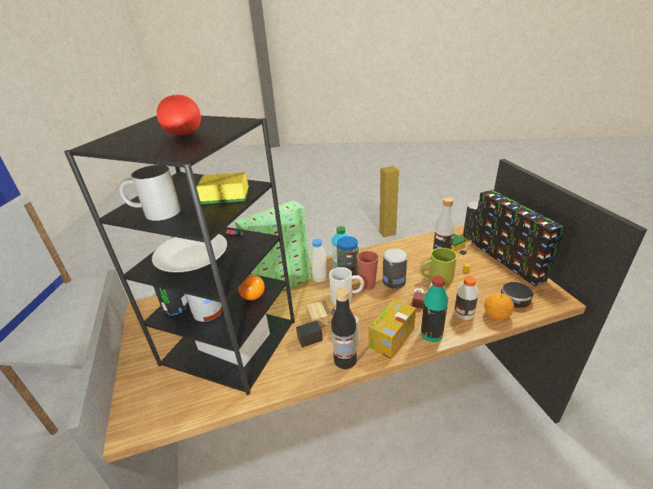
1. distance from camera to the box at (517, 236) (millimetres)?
Around 1223 millimeters
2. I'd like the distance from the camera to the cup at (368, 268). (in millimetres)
Around 1189 millimeters
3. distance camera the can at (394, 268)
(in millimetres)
Around 1193 millimeters
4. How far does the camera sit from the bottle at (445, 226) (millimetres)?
Around 1256 millimeters
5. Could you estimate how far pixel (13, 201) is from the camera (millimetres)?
Around 1379 millimeters
